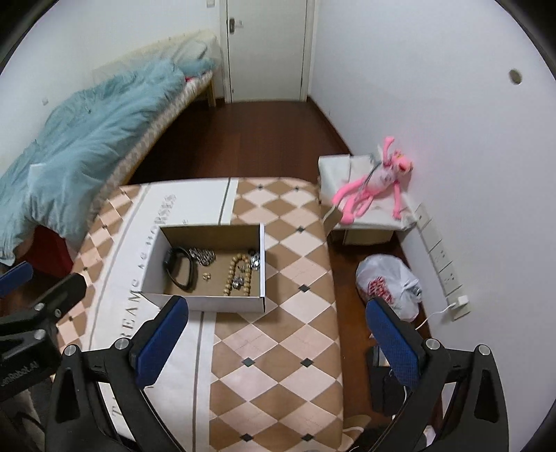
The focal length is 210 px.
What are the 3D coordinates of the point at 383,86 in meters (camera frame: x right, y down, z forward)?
(0.509, -0.713, 0.733)

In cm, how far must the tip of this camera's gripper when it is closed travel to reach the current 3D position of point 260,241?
17.9

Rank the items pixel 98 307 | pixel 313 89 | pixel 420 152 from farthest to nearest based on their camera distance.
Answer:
pixel 313 89
pixel 420 152
pixel 98 307

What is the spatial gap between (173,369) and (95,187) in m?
0.54

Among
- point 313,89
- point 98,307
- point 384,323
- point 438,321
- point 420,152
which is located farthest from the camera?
point 313,89

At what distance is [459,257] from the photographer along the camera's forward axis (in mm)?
485

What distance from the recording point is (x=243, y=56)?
1.61 m

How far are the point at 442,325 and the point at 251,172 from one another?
1.23m

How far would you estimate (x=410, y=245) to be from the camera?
75.8 centimetres

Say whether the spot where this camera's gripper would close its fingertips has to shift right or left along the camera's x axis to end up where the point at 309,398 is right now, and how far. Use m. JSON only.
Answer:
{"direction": "right", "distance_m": 0.045}

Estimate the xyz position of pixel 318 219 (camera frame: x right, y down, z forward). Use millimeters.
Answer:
(86, -35, 427)

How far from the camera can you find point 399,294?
0.59m

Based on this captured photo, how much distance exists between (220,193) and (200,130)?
4.882 feet

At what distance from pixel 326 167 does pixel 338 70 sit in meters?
0.95

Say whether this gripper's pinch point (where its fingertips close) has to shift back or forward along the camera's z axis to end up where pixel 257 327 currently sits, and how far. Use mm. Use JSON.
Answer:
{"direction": "forward", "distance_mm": 169}

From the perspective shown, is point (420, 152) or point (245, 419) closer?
point (245, 419)

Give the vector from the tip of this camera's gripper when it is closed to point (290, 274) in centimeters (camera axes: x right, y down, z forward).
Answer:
(2.2, 2.6, 22.3)

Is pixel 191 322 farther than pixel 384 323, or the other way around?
pixel 191 322

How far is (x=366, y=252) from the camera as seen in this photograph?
2.935 feet

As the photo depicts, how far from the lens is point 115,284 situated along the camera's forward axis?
0.32 metres

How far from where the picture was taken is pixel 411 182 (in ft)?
2.35

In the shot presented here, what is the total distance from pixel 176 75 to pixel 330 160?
3.879 feet

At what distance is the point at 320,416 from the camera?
0.21 meters

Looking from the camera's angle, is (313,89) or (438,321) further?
(313,89)

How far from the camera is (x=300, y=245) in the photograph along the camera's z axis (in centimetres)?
38.7

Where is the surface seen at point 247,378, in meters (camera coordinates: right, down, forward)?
(-0.040, 0.197, 0.250)

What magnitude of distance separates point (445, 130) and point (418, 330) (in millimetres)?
737
